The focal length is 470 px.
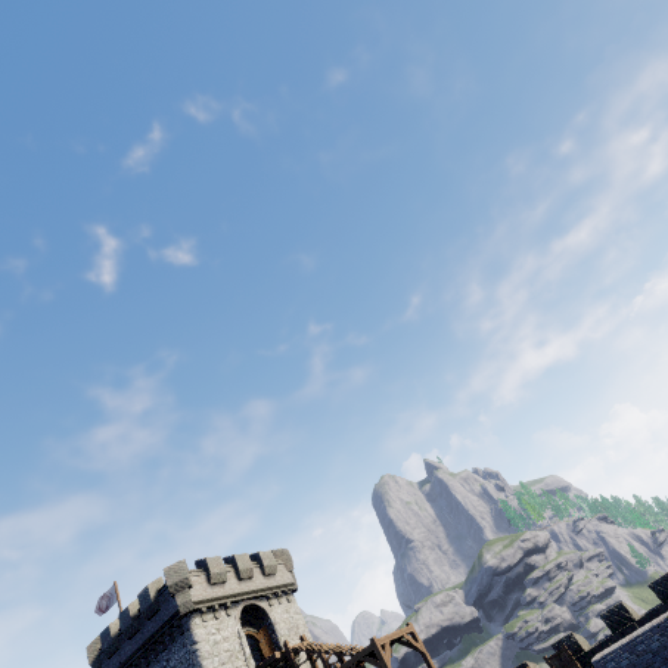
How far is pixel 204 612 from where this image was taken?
29.4 metres

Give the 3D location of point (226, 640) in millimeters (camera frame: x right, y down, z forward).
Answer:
(-6950, 20029, 29170)

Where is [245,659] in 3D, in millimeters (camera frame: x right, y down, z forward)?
(-5698, 21222, 28949)

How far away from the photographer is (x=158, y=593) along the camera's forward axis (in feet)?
100

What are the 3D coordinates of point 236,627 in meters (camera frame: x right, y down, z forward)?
(-6.54, 19.95, 30.42)

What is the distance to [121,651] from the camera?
31.1 metres

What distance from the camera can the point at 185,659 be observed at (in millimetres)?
28041

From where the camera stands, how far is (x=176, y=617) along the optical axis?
2907 centimetres

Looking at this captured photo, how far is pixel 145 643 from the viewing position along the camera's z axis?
30.0 metres

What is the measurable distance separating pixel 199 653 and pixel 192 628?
156 cm

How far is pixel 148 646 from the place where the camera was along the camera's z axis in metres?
29.8

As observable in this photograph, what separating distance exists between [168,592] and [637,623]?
1067 inches

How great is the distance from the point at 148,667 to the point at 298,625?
10463 millimetres

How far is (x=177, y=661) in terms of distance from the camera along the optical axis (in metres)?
28.4

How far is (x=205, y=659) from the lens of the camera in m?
27.4
